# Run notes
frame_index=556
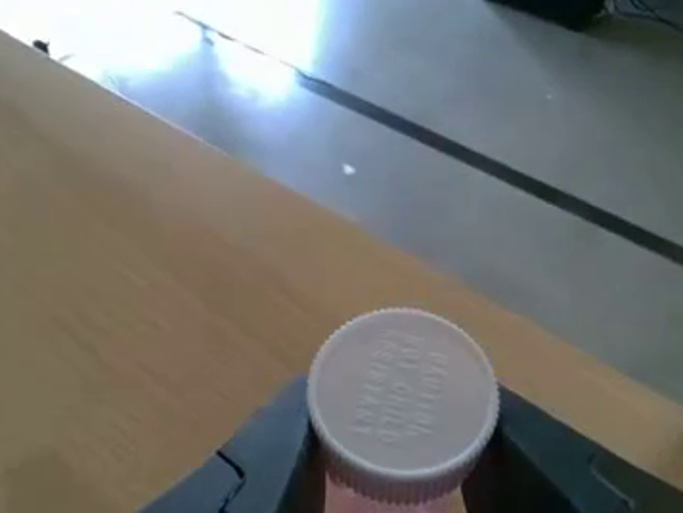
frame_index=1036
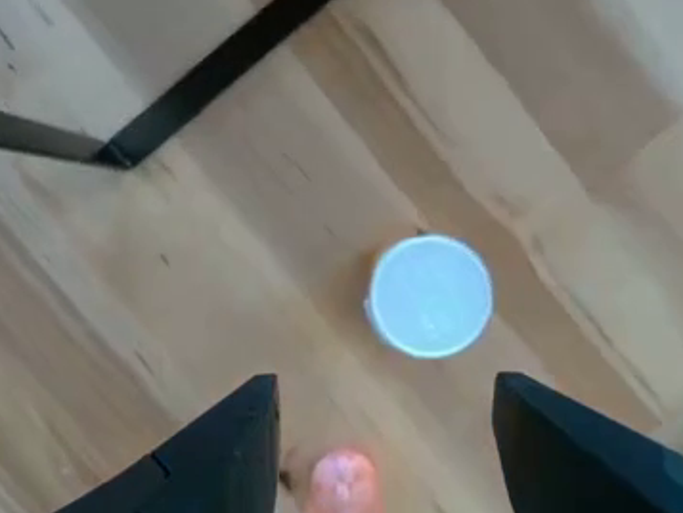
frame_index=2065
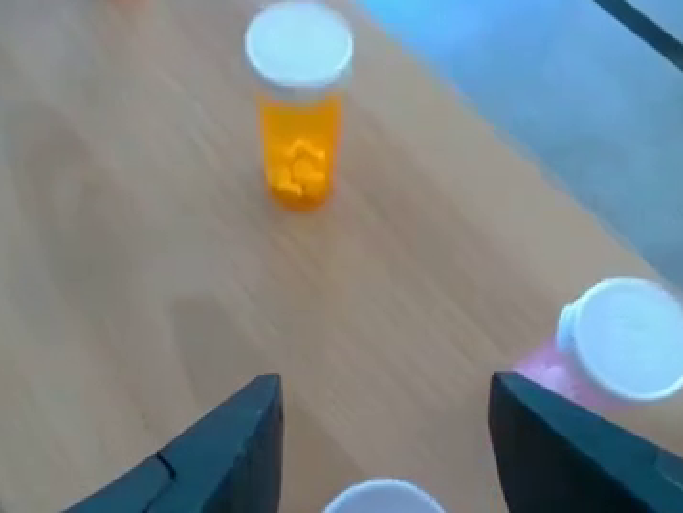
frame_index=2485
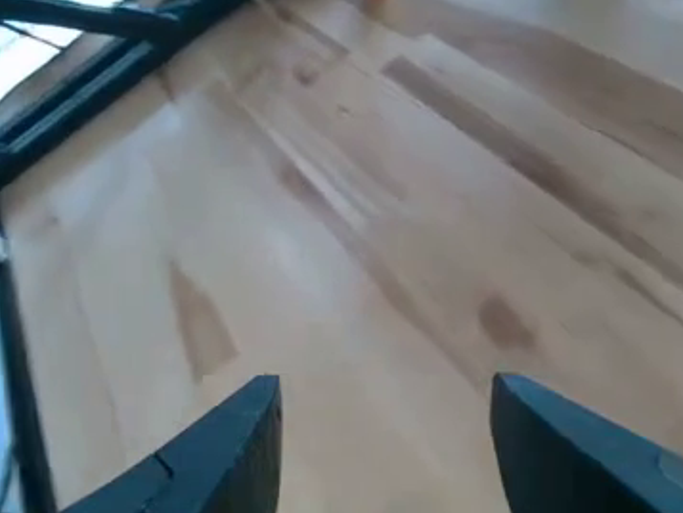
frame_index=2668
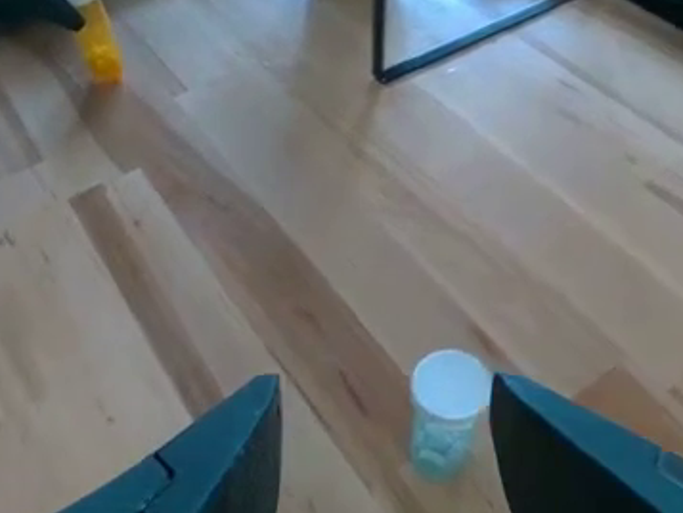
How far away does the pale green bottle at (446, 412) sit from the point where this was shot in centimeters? 20.0 cm.
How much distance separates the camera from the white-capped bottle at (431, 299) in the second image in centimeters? 13.3 cm.
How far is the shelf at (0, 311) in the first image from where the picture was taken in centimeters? 18.3 cm.
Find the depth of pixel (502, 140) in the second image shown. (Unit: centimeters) 19.3 cm.
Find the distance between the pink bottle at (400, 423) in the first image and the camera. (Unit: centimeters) 8.0 cm.
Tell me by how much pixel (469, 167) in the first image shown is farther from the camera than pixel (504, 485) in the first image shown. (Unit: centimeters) 173.4 cm.
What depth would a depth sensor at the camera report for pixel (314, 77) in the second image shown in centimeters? 19.2 cm.
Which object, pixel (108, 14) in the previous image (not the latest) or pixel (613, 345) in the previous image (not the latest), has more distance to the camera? Pixel (108, 14) in the previous image (not the latest).
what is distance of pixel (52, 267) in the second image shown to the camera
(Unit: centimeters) 19.5 cm.
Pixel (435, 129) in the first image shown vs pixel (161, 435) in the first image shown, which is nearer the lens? Pixel (161, 435) in the first image shown.
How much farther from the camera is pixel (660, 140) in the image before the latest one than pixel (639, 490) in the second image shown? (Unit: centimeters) 25.1 cm.
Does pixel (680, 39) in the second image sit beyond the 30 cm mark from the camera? No.
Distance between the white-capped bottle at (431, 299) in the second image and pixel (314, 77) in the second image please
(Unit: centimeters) 9.1 cm.
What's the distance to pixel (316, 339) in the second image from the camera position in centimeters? 19.7 cm.
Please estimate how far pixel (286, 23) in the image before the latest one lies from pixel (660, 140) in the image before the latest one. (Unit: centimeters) 34.1 cm.
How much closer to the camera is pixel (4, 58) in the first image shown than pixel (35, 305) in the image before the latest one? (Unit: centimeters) 17.8 cm.
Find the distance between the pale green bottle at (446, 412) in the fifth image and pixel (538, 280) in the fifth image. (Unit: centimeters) 13.1 cm.
